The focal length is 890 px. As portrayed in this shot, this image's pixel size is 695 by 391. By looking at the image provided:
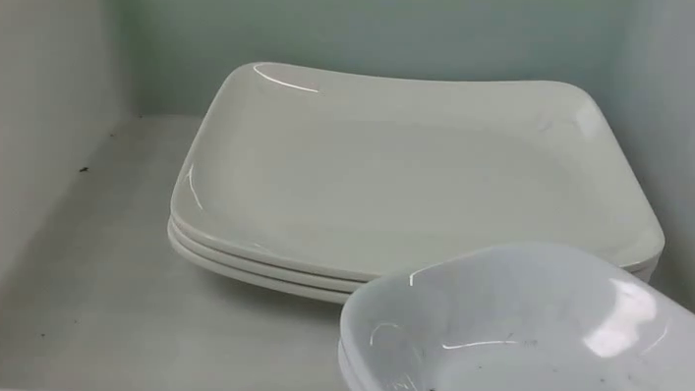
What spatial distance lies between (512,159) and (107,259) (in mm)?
237

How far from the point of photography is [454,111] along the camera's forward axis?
0.573 meters

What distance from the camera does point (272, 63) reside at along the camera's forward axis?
58.4cm

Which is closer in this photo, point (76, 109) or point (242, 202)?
point (242, 202)

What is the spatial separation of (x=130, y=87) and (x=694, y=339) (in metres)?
0.419

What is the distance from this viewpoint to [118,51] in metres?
0.589

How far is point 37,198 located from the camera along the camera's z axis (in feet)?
1.544

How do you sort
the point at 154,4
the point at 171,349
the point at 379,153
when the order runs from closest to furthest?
the point at 171,349
the point at 379,153
the point at 154,4

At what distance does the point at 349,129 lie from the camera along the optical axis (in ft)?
1.785

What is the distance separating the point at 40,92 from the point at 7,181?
62 millimetres

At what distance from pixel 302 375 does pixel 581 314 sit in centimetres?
11.7

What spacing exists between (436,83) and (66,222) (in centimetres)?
25.7

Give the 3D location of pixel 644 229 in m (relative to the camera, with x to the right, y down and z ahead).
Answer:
(0.141, 0.016, 0.419)

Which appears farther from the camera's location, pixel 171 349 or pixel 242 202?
pixel 242 202

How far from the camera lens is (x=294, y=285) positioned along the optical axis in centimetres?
38.8

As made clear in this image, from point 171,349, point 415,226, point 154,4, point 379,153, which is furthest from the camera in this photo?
point 154,4

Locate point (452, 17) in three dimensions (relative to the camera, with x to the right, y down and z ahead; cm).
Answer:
(6.8, -11.5, 58.5)

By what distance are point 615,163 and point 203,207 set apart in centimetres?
22.9

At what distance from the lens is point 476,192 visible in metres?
0.485

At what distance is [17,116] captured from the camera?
1.474ft

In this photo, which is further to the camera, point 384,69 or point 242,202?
point 384,69

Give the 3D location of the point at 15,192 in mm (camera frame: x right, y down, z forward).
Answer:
(-165, -1, 447)

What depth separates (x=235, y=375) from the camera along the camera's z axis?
0.366 metres
